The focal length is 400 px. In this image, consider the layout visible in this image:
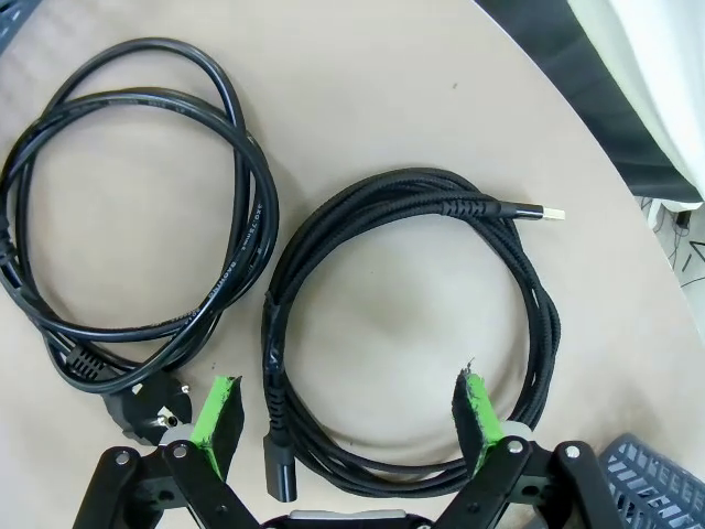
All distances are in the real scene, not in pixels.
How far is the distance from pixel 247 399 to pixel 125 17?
0.685ft

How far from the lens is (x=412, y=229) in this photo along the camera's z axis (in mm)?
185

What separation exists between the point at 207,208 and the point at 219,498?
132 millimetres

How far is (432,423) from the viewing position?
205 mm

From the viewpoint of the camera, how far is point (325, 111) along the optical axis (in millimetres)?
170

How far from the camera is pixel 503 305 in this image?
197 mm

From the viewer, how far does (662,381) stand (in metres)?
0.225

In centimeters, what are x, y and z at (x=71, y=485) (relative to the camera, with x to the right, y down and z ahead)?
(-18.8, 14.2, 19.2)

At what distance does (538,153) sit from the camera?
184 millimetres

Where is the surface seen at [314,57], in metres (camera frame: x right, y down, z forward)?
(-0.017, -0.100, 0.165)

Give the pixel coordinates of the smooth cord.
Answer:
[256,220]

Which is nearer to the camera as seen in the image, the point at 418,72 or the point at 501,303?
the point at 418,72

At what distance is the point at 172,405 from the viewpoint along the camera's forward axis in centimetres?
16.6

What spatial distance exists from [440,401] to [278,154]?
15.0 cm

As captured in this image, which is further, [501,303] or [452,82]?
[501,303]

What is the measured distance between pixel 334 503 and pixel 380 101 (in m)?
0.220

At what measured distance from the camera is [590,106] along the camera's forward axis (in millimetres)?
181
